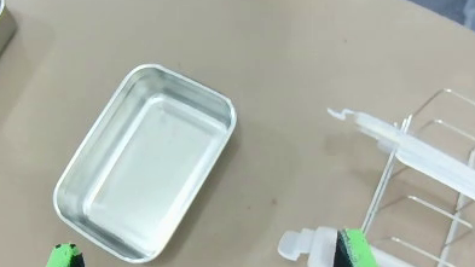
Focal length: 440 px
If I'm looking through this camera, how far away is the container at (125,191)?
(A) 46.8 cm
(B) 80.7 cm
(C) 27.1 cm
A
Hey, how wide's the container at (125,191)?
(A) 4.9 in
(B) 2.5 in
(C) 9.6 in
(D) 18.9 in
A
